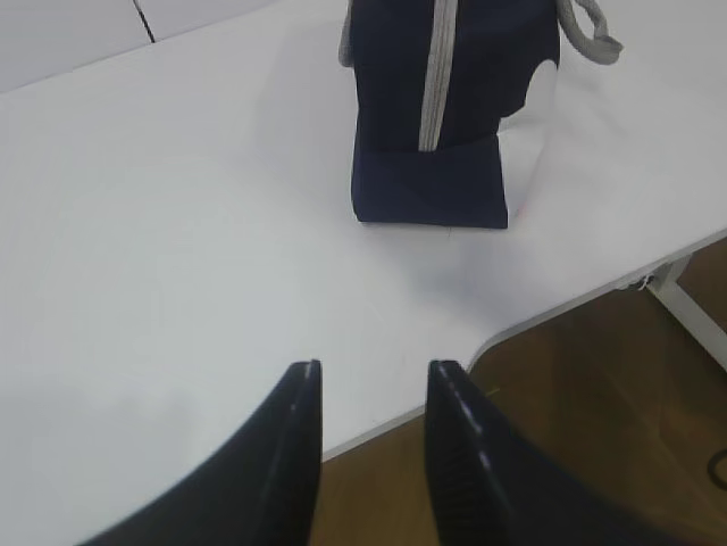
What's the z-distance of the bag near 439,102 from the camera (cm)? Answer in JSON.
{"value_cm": 39.8}
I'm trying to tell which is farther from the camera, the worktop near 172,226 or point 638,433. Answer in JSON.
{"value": "point 638,433"}
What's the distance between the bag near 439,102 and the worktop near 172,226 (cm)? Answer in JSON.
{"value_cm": 27.8}
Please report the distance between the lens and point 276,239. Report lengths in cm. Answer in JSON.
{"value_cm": 50.4}
